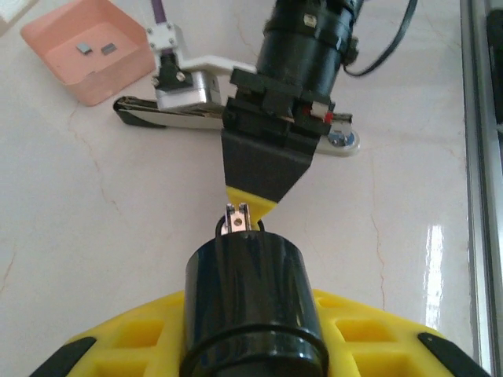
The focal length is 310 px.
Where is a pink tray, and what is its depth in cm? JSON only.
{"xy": [106, 82], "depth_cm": 39.3}
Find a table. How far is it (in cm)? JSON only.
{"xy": [119, 204], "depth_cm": 32.8}
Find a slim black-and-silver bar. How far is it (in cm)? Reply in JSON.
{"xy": [189, 119], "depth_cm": 34.8}
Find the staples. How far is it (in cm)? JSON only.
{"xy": [82, 47], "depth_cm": 46.4}
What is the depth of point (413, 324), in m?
0.07
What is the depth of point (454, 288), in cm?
25.7
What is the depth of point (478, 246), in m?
0.27
